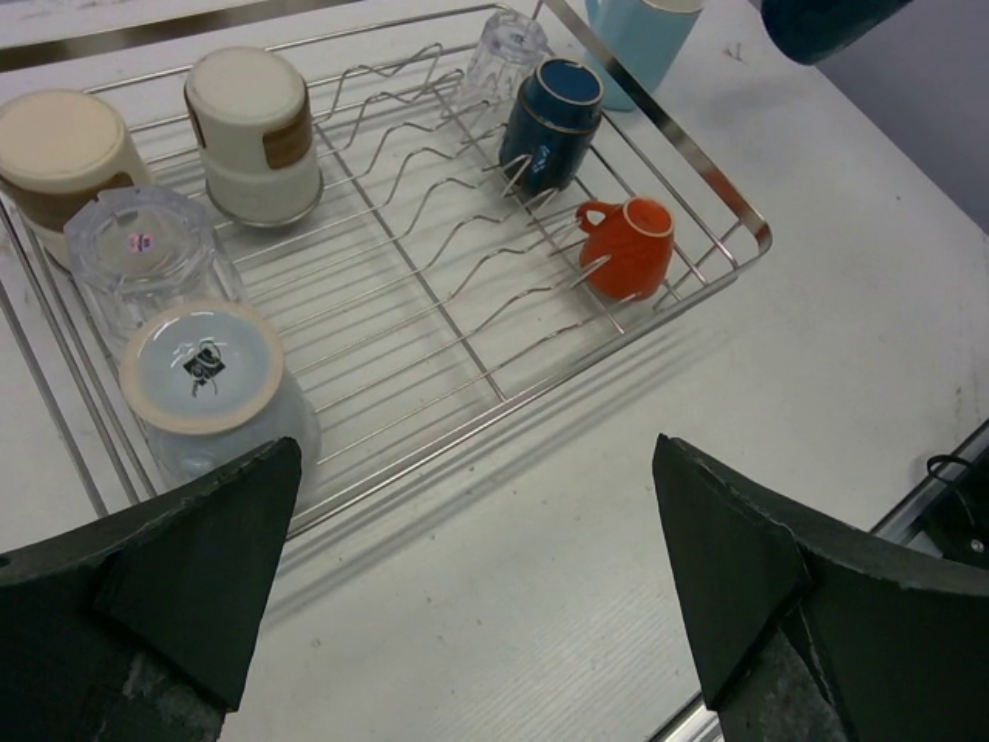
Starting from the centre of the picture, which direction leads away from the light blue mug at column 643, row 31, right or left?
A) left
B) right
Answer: A
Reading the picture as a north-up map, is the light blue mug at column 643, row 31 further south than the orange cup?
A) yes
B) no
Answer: B
